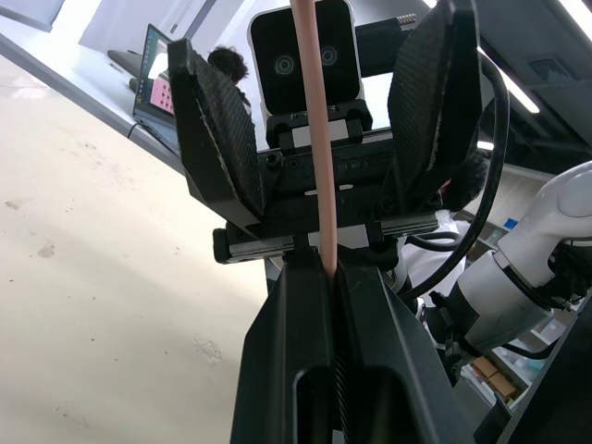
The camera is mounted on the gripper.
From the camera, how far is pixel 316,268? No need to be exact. About 8 cm
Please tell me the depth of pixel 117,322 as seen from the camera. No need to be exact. About 25 cm
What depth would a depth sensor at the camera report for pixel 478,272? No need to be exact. About 29 cm
